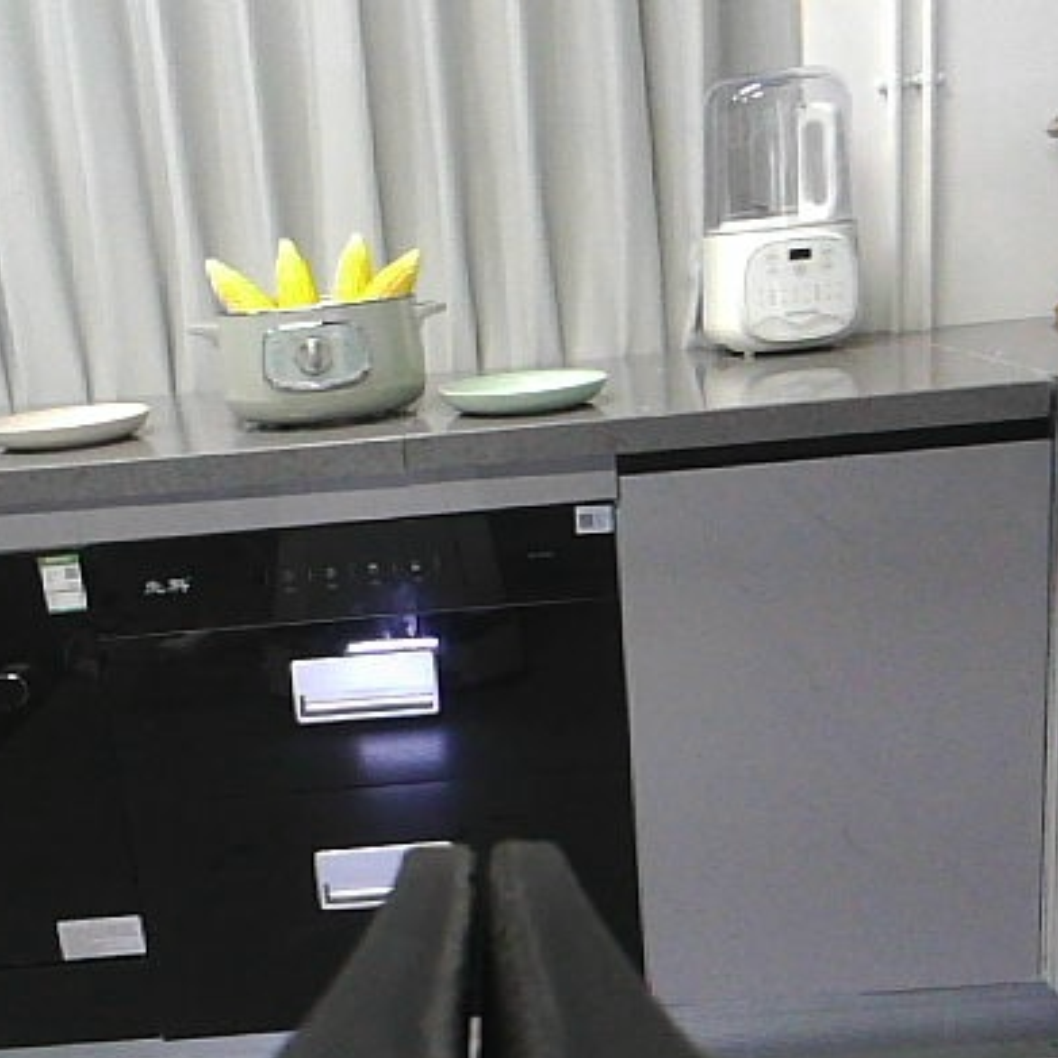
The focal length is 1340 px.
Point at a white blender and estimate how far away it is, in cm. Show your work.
Position in the image: (777, 217)
Endpoints: (704, 211), (851, 211)
Size in the image = 851 - 704 = 147 px
Real size ~ 21.6 cm
Distance = focal length * real size / size in the image = 1340 * 21.6 / 147 = 196.9 cm
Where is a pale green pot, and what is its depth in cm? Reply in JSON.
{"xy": [317, 361], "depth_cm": 147.8}
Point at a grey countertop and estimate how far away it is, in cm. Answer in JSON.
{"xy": [810, 407], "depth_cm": 140.2}
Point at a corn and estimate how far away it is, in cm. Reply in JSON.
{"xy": [290, 277], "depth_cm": 164.7}
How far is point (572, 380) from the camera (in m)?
1.59
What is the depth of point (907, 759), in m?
1.53
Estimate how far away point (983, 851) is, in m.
1.56
